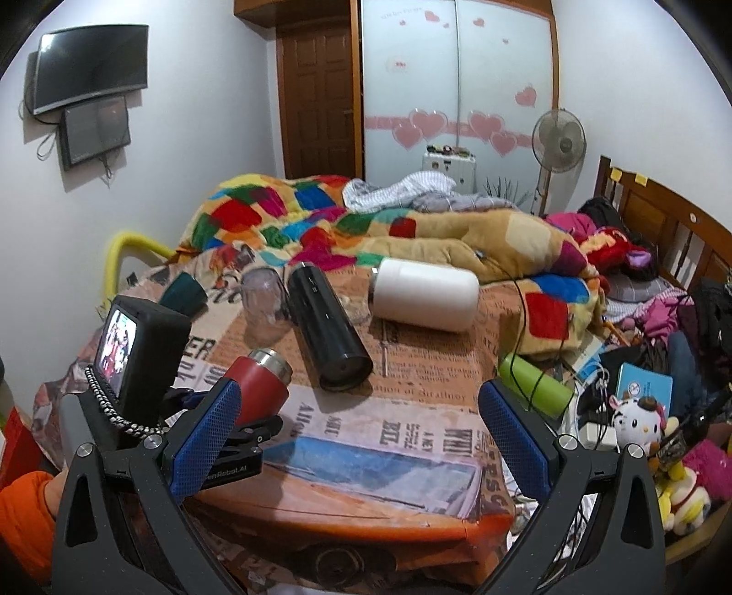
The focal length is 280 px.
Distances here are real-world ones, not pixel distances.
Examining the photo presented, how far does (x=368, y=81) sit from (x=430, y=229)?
66.07 inches

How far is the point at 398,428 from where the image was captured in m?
0.275

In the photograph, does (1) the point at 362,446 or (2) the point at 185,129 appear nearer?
(1) the point at 362,446

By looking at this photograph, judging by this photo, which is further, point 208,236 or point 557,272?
point 208,236

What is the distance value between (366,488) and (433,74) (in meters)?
2.279

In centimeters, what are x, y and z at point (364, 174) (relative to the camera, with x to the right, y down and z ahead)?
(5.5, -101.6, 207.8)

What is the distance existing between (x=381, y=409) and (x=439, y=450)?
0.079 m

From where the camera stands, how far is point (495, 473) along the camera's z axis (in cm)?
22.4

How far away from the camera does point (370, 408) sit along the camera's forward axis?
0.296 m

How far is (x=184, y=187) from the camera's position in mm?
1488

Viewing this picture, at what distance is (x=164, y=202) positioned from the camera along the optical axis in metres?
1.337

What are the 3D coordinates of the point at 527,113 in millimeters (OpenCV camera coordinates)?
(1268, -1412, 1465)

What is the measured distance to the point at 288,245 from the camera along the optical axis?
84.3 centimetres

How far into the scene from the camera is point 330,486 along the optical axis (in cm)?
22.8

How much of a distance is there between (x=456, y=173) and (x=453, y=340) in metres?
1.618

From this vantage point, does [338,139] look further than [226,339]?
Yes

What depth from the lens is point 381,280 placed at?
0.353 meters

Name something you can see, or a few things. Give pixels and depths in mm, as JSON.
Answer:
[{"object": "table", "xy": [366, 480], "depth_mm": 232}]
